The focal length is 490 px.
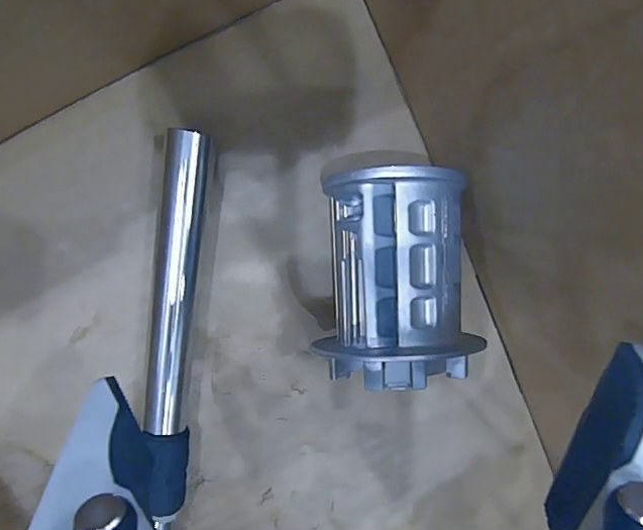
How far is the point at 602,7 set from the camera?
0.271 ft

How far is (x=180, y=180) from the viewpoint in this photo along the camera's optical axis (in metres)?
0.165

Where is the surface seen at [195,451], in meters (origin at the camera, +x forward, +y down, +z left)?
(0.193, 0.075, 0.051)

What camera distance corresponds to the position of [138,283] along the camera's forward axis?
0.595ft

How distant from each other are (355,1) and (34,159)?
0.118 metres

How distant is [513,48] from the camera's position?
111 millimetres

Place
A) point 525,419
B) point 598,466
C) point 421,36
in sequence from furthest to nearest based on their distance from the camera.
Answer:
point 525,419, point 421,36, point 598,466

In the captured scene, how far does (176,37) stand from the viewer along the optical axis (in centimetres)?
16.1

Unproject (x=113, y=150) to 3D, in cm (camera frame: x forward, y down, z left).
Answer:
(17.5, -3.6, 6.9)

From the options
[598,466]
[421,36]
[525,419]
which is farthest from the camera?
[525,419]

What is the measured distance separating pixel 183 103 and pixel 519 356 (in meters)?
0.156

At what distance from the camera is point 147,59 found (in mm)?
167

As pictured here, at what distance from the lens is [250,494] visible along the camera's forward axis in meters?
0.198

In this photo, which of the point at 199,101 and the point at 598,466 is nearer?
the point at 598,466

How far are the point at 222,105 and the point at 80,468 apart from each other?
12.3 cm

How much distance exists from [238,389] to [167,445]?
0.032 m

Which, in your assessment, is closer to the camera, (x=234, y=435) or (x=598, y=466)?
(x=598, y=466)

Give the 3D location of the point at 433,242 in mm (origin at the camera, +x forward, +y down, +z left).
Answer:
(146, -5, -33)

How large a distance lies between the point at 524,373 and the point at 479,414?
1.11 inches

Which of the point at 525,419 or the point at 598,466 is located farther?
the point at 525,419

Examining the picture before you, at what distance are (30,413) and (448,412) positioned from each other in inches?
6.34

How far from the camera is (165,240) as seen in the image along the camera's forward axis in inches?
6.58

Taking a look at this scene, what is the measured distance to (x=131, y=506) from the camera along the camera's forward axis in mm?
82
